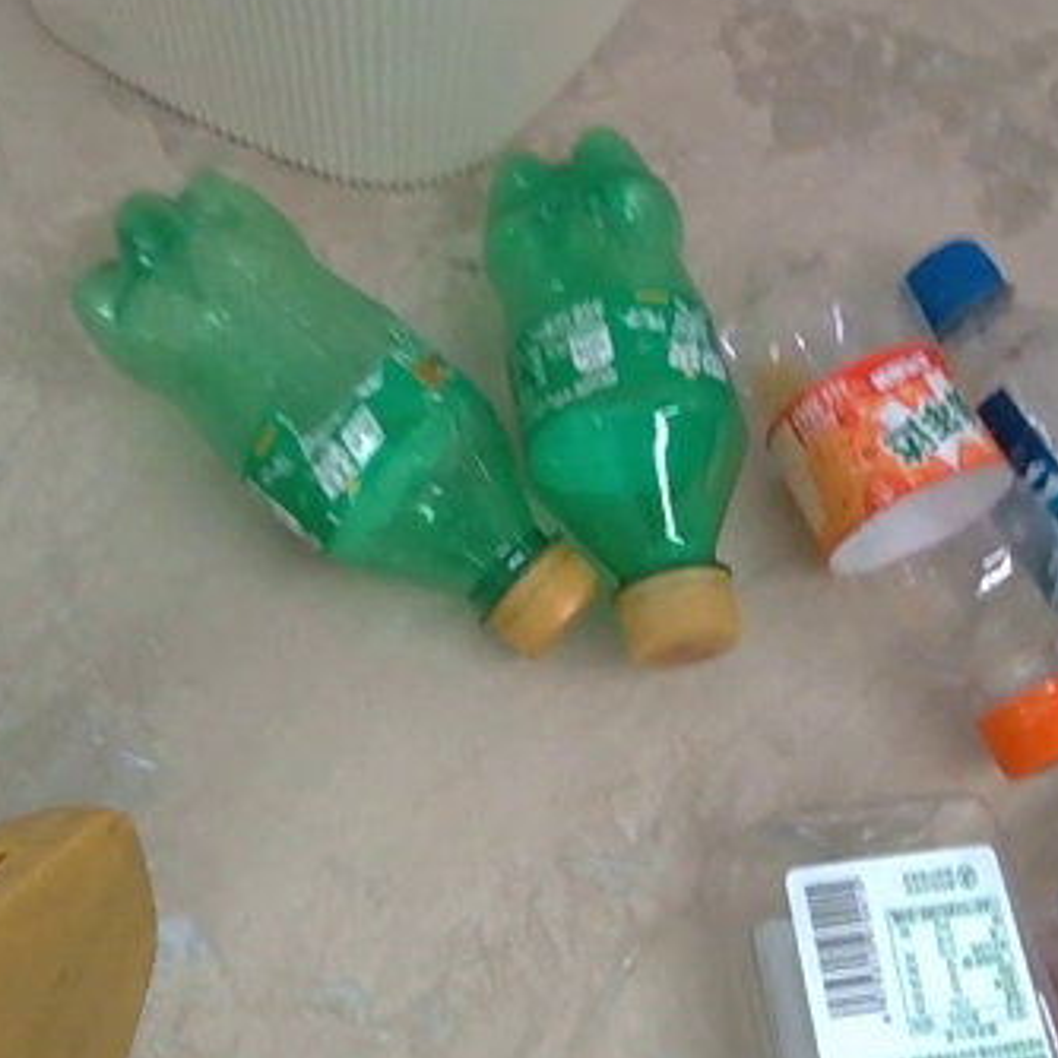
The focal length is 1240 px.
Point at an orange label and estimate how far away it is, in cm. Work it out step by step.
Position in the image: (882, 429)
Edges: (791, 483), (962, 394)
Size in the image = sqrt((962 - 791)^2 + (483 - 394)^2) = 193 px
Actual size: about 5.3 cm
Depth = focal length * actual size / size in the image = 1240 * 5.3 / 193 = 34.1 cm
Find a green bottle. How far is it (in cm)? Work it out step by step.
Position in the image: (622, 391)
Edges: (523, 431), (723, 372)
Size in the image = sqrt((723 - 523)^2 + (431 - 372)^2) = 209 px
Actual size: about 5.7 cm
Depth = focal length * actual size / size in the image = 1240 * 5.7 / 209 = 33.8 cm
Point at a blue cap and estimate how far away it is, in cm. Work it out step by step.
Position in the image: (951, 280)
Edges: (917, 303), (990, 258)
Size in the image = sqrt((990 - 917)^2 + (303 - 258)^2) = 86 px
Actual size: about 2.7 cm
Depth = focal length * actual size / size in the image = 1240 * 2.7 / 86 = 38.9 cm
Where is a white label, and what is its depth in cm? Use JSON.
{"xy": [939, 1053], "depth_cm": 26.4}
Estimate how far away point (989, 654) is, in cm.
36.1
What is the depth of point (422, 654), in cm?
33.7
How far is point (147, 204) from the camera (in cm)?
32.6
